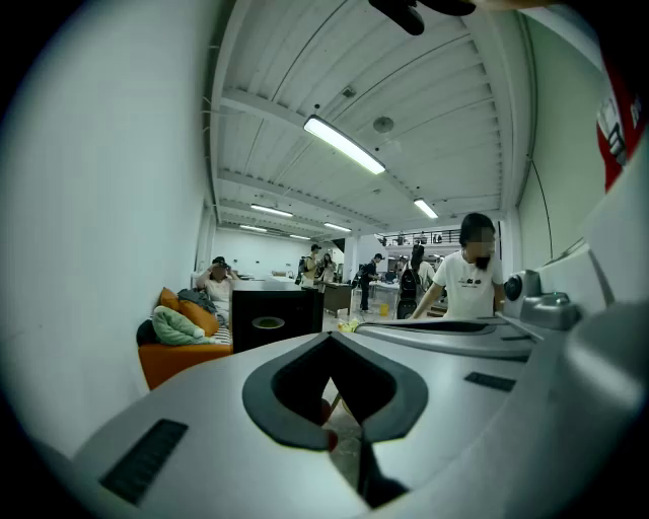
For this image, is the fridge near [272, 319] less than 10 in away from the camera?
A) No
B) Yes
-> A
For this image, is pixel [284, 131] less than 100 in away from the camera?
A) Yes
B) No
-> A
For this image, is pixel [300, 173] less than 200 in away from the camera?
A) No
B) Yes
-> B
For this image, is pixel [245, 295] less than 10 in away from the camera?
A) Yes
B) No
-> B
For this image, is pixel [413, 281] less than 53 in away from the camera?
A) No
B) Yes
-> A
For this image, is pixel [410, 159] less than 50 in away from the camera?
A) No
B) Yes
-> A
